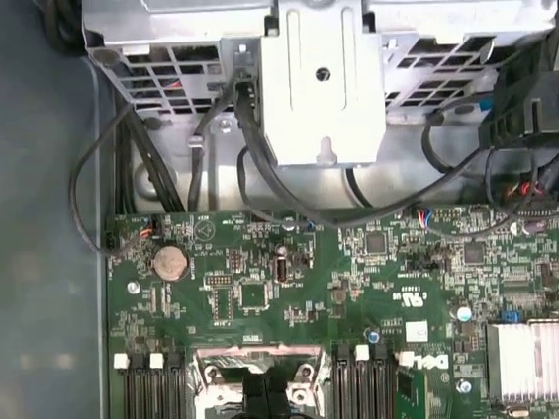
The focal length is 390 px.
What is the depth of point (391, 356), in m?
0.226
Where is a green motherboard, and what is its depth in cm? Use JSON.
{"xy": [377, 314], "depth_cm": 23.2}
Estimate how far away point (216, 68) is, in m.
0.185
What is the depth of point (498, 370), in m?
0.221
